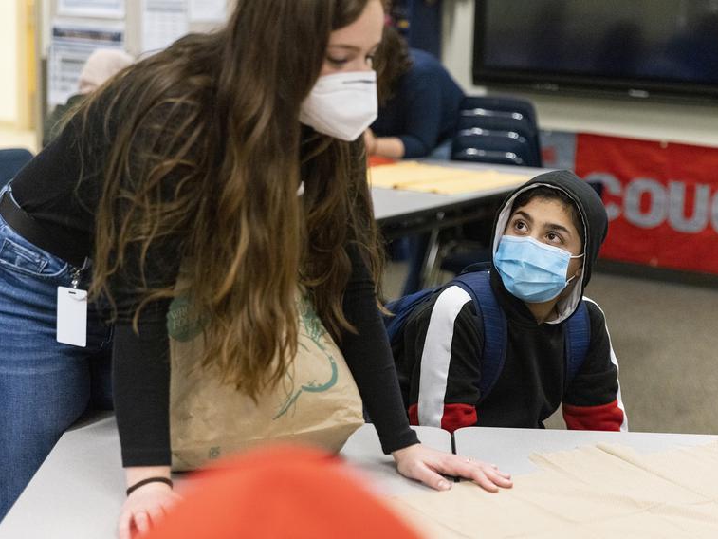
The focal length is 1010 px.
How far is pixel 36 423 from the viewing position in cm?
141

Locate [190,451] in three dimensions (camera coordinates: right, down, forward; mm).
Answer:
(-220, 236, 1315)

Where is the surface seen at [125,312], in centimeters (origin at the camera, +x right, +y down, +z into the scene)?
(-28, 5, 120)

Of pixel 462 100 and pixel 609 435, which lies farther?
pixel 462 100

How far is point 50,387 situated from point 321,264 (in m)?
0.41

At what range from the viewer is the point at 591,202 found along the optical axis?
2.06 m

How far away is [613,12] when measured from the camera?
5.67 metres

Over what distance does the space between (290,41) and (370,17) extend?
0.33 ft

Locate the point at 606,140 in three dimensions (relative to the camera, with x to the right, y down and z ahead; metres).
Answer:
(1.44, -0.75, 5.82)

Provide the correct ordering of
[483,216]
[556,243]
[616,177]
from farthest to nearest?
1. [616,177]
2. [483,216]
3. [556,243]

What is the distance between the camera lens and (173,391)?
1296mm

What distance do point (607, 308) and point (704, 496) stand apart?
386cm

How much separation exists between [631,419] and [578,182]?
177 centimetres

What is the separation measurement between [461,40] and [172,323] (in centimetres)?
529

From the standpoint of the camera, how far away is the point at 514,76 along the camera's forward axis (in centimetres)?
600

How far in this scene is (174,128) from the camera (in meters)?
1.14

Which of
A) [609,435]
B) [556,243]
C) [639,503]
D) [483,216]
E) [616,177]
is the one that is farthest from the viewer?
[616,177]

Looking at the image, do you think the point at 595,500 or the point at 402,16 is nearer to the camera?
the point at 595,500

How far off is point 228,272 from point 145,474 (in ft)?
0.88

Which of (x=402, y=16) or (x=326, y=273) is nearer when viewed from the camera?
(x=326, y=273)

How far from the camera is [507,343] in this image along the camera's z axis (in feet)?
6.58

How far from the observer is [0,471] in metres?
1.43

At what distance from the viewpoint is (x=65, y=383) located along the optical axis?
1418mm
